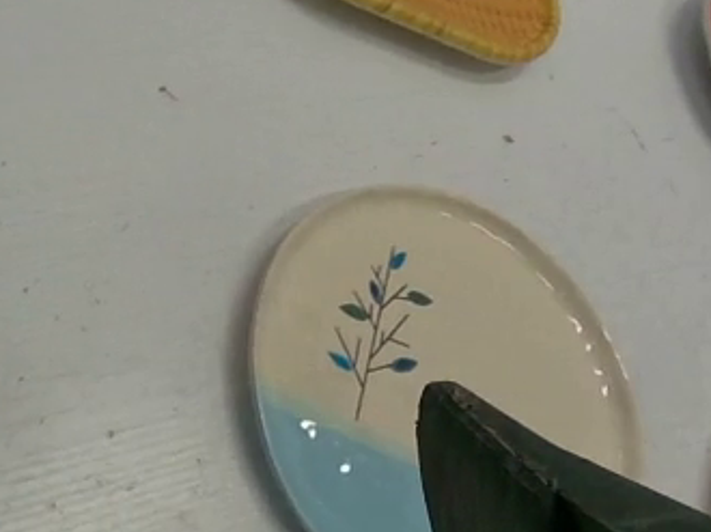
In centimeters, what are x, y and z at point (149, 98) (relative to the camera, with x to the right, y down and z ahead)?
(-9.4, -7.7, 38.0)

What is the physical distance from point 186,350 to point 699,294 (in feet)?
1.085

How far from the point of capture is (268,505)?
326 mm

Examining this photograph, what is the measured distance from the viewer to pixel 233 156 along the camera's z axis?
0.391 m

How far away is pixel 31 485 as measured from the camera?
281mm

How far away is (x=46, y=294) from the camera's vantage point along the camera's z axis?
1.028 ft

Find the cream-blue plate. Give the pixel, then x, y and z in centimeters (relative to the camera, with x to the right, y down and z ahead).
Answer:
(451, 362), at (4.2, 4.5, 39.7)

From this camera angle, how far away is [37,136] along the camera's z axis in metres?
0.340

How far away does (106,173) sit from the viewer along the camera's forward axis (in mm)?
351

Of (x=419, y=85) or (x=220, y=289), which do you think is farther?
(x=419, y=85)

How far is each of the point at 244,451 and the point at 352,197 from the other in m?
0.133

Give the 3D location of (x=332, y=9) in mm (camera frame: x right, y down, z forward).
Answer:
(-14, -139, 469)

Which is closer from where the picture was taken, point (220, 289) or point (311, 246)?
point (220, 289)

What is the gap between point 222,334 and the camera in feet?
1.141

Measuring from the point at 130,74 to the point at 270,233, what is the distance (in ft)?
0.319

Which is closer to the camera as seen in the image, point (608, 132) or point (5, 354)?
point (5, 354)

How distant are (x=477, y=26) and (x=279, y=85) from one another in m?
0.138

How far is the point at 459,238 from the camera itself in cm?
43.4
